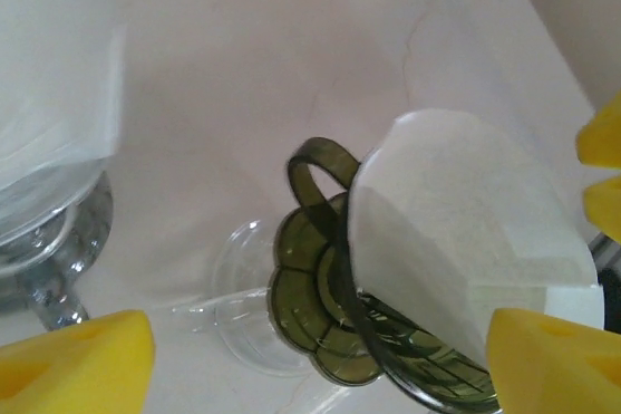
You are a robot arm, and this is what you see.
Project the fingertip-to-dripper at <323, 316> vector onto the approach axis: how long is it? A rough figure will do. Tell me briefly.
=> 9 cm ahead.
